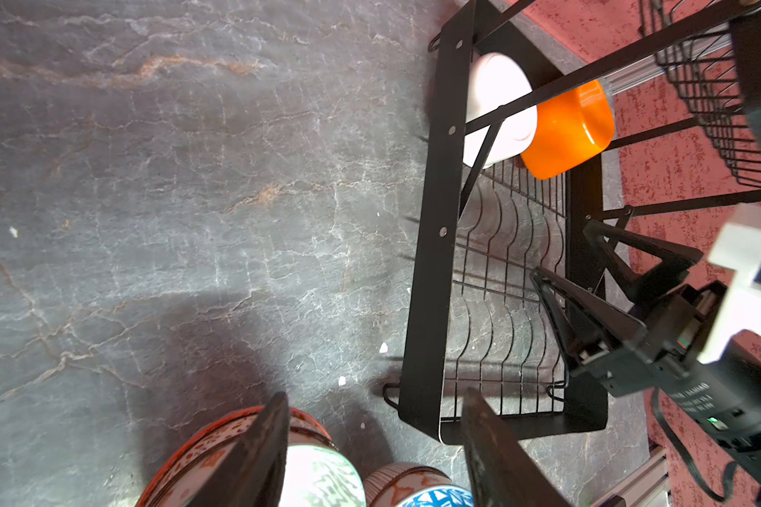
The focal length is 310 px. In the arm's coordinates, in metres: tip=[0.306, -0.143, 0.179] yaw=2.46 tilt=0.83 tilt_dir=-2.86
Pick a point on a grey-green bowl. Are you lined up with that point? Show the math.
Grey-green bowl: at (319, 477)
Going straight down, the gripper lands at: (253, 339)
Error right in the picture ≈ 0.018 m
Error up in the picture ≈ -0.055 m
Picture right, in the arm's axes = (cos(yaw), sin(yaw)) = (cos(2.46), sin(2.46)) = (-0.777, 0.630)
Picture up, in the arm's axes = (-sin(yaw), cos(yaw)) = (-0.630, -0.777)
Move = error right · picture right + error up · picture up = 0.018 · (-0.777, 0.630) + (-0.055) · (-0.630, -0.777) = (0.021, 0.054) m
Goal = tip + move = (0.306, -0.143) + (0.021, 0.054) = (0.327, -0.089) m
Length of the move = √(0.021² + 0.054²) = 0.058 m
Lined up (within 0.02 m)? 0.058 ≥ 0.02, so no
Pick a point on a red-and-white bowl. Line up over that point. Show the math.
Red-and-white bowl: at (197, 445)
Going straight down, the gripper lands at: (253, 339)
Error right in the picture ≈ -0.038 m
Error up in the picture ≈ -0.039 m
Picture right, in the arm's axes = (cos(yaw), sin(yaw)) = (cos(2.46), sin(2.46)) = (-0.777, 0.630)
Picture up, in the arm's axes = (-sin(yaw), cos(yaw)) = (-0.630, -0.777)
Move = error right · picture right + error up · picture up = -0.038 · (-0.777, 0.630) + (-0.039) · (-0.630, -0.777) = (0.054, 0.006) m
Goal = tip + move = (0.306, -0.143) + (0.054, 0.006) = (0.360, -0.137) m
Length of the move = √(0.054² + 0.006²) = 0.054 m
Lined up to begin with (within 0.02 m)? 0.054 ≥ 0.02, so no
